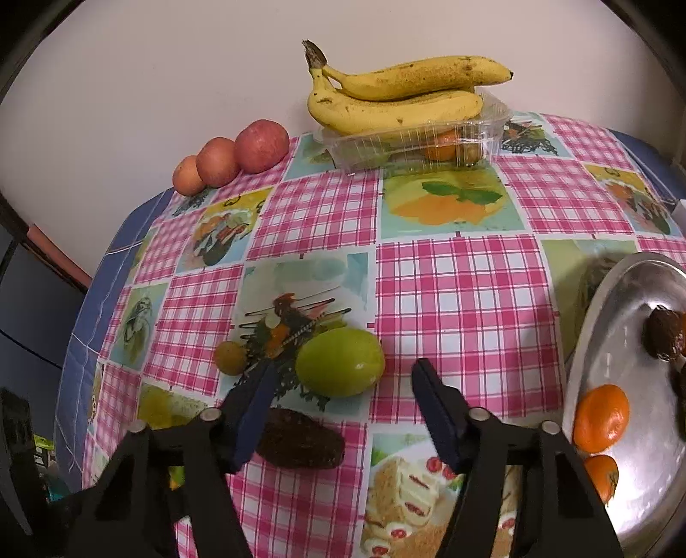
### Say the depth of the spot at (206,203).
0.342 meters

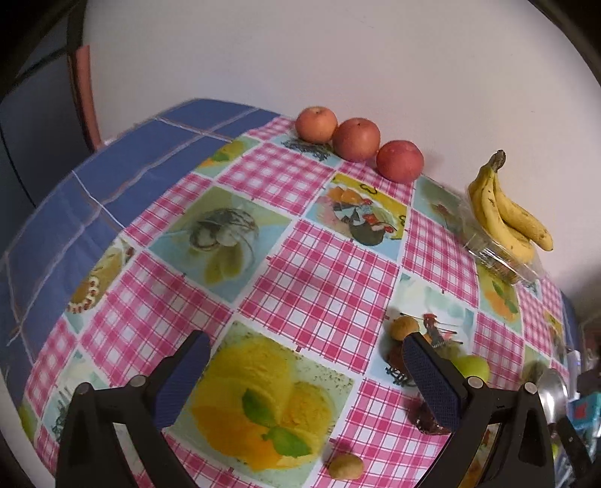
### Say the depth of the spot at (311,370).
0.173 meters

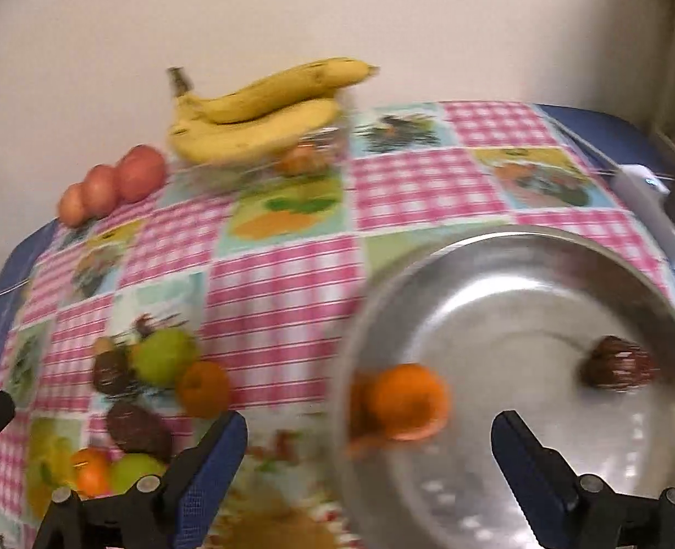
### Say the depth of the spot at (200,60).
0.354 meters

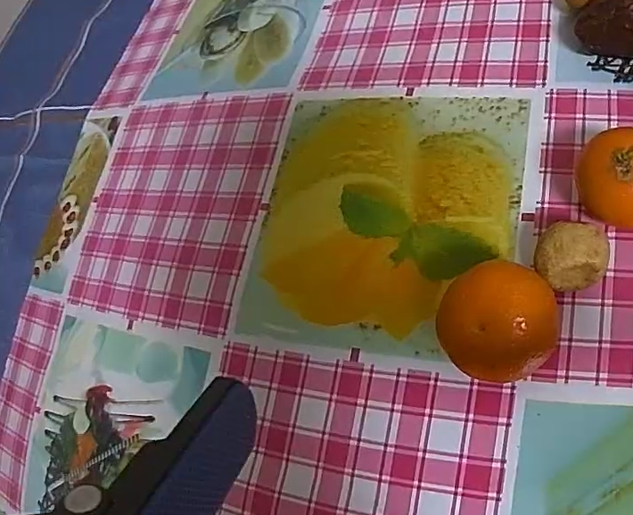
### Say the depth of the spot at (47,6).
0.495 meters

